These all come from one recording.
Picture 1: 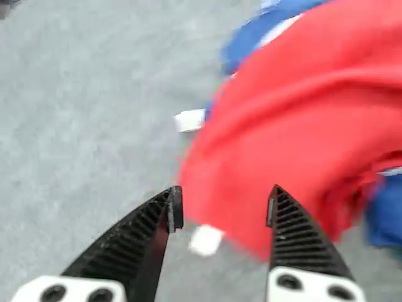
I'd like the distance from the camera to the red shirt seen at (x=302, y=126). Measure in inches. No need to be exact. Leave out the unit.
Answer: 7
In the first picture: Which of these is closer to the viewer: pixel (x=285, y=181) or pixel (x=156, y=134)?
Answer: pixel (x=285, y=181)
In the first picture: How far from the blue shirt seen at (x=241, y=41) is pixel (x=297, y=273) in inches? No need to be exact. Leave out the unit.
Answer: 6
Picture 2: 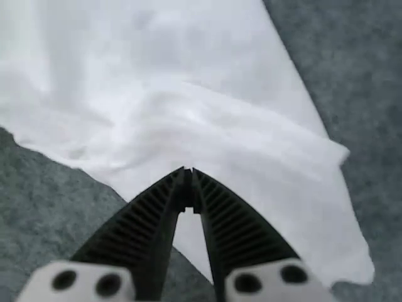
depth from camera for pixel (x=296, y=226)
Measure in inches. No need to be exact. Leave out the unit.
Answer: 7
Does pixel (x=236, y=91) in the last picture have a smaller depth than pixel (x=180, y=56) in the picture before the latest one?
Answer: Yes.
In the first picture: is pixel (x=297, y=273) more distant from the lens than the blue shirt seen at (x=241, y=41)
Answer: No.
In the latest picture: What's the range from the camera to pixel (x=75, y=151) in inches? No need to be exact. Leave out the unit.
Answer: 6
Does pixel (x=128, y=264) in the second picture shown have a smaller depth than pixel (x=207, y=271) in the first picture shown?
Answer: Yes.
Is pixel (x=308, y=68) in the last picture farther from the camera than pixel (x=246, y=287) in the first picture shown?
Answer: No.
